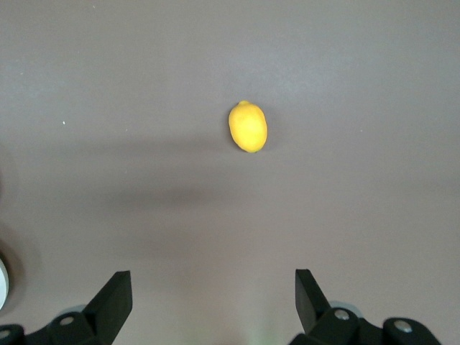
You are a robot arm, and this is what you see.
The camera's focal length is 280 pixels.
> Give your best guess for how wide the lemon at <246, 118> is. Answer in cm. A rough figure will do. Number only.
6
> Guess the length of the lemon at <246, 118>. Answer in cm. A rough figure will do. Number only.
9
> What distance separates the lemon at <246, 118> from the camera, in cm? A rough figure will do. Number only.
48
